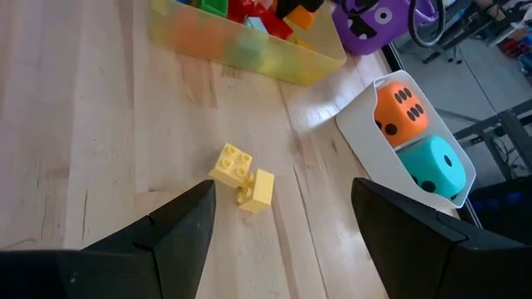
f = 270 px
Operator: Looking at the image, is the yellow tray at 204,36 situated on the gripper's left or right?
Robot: For the yellow tray at 204,36, it's left.
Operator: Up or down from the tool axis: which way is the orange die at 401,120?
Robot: Move down.
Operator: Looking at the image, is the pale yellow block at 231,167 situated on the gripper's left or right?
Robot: For the pale yellow block at 231,167, it's left.
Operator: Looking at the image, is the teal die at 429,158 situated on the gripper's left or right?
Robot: For the teal die at 429,158, it's right.
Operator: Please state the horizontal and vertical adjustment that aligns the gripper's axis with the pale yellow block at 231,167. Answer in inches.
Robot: Shift 1.7in left and 2.1in down.
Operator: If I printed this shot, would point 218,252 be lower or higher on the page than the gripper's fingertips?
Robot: In the shot, point 218,252 appears lower than the gripper's fingertips.
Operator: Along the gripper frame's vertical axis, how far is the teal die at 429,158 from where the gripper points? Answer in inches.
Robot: Go 3.1in down.
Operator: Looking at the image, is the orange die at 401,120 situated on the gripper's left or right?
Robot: For the orange die at 401,120, it's right.
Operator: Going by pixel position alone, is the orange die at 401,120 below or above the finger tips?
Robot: The orange die at 401,120 appears above the finger tips in the camera image.
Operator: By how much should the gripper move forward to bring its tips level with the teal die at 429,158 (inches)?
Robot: Around 8.9in forward.
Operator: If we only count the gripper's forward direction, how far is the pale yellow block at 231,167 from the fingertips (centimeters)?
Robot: Still 13.8cm.
